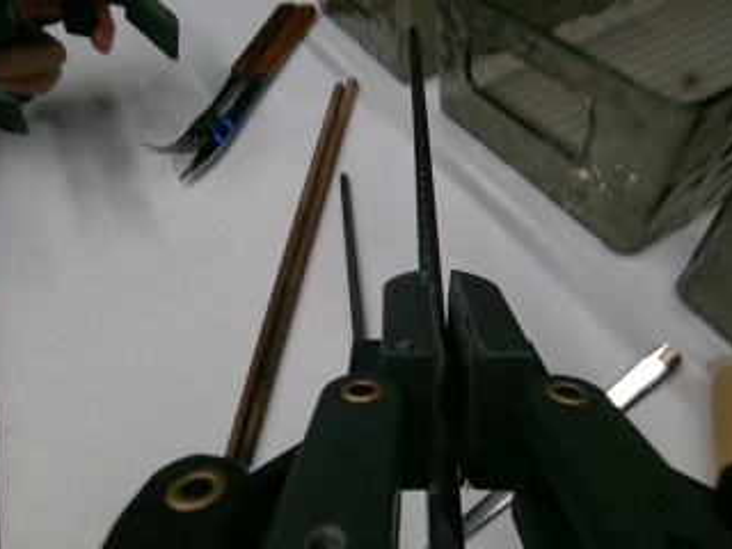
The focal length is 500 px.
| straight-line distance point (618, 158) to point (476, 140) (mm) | 100 |
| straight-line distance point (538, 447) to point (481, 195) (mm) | 203 |
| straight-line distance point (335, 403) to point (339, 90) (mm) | 290 |
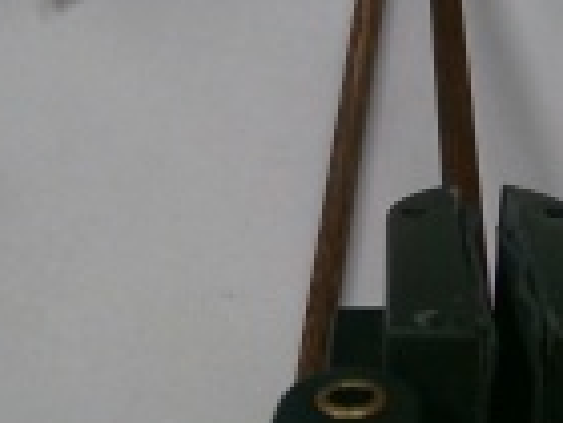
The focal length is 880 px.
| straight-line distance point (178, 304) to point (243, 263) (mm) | 14 |
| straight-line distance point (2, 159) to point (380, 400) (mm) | 149 |
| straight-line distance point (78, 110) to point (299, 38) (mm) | 52 |
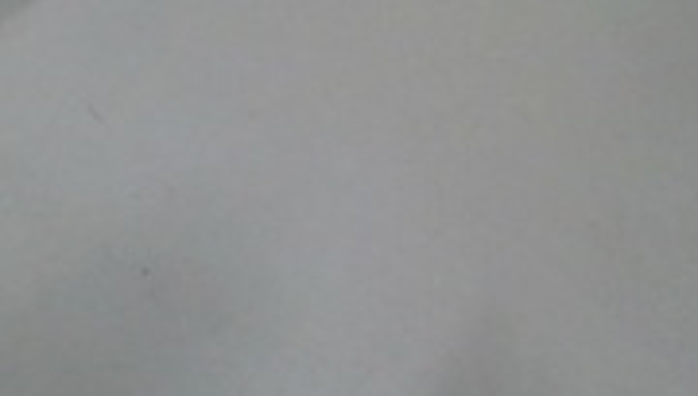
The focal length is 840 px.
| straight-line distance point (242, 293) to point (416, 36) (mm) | 99 |
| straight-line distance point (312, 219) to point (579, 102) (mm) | 87 |
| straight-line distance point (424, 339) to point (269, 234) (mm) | 38 |
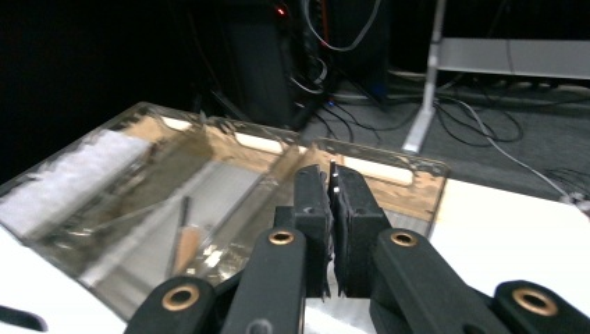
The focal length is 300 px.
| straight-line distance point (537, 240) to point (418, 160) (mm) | 155 |
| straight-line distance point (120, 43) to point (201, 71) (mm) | 409 |
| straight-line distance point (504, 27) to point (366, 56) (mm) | 648 |
